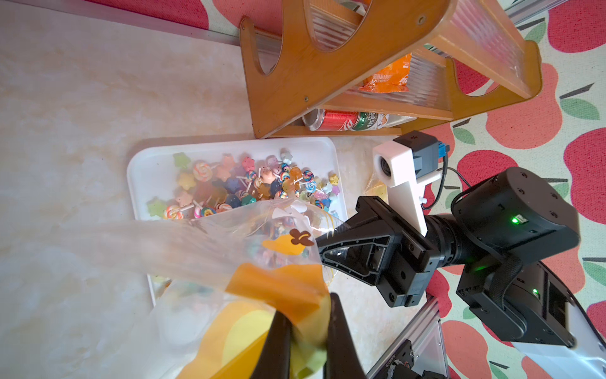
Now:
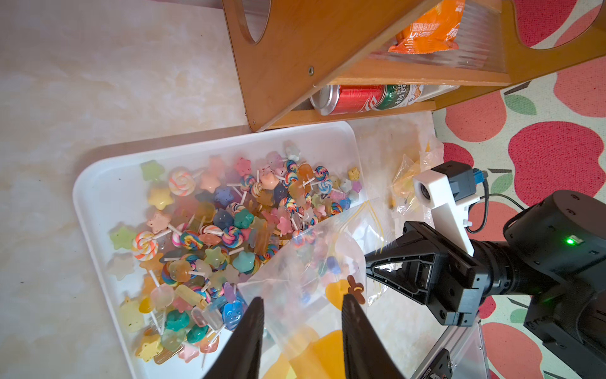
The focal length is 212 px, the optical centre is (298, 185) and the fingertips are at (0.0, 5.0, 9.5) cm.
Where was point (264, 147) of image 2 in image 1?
[264, 151]
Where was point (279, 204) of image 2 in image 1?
[275, 195]
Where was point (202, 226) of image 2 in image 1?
[217, 204]
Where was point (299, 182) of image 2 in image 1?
[290, 180]
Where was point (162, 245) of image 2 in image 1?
[186, 216]
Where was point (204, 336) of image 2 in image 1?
[212, 293]
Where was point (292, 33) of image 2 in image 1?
[295, 74]
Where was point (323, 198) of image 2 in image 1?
[308, 196]
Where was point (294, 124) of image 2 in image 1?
[288, 136]
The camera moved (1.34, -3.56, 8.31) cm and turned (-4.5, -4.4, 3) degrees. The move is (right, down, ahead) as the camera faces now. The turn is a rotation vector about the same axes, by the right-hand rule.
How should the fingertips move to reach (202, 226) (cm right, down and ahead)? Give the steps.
Match in image 1: (217, 204)
Lens distortion: small
With the camera's turn undone = (217, 204) rotated by (4.5, 4.4, -3) degrees = (236, 191)
Parallax in y = 191 - 226 = -35 px
Pixels from centre = 191 - 185 = 6 px
Depth = (focal length * move down - pixels from centre * move ahead) / parallax = (212 * (-3.56) - 6 * 8.31) / (-35) = (-754.72 - 49.86) / (-35) = -804.58 / (-35) = 23.0 cm
Right of the camera ≈ -10.5 cm
Down from the camera ≈ 4.1 cm
Offset = (right, down, depth) - fingertips = (-10.5, 4.1, 23.0) - (0.0, 5.0, 9.5) = (-10.5, -0.9, 13.5) cm
Is that point where the fingertips would close? no
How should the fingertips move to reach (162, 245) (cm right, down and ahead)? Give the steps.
Match in image 1: (186, 216)
Lens distortion: small
With the camera's turn undone = (186, 216) rotated by (4.5, 4.4, -3) degrees = (208, 203)
Parallax in x = 208 - 162 = 46 px
Pixels from centre = 208 - 298 = -90 px
Depth = (focal length * move right - pixels from centre * move ahead) / parallax = (212 * 1.34 - (-90) * 8.31) / 46 = (284.08 - (-747.9)) / 46 = 1031.98 / 46 = 22.4 cm
Right of the camera ≈ -14.4 cm
Down from the camera ≈ 5.9 cm
Offset = (right, down, depth) - fingertips = (-14.4, 5.9, 22.4) - (0.0, 5.0, 9.5) = (-14.4, 0.9, 12.9) cm
Is that point where the fingertips would close? no
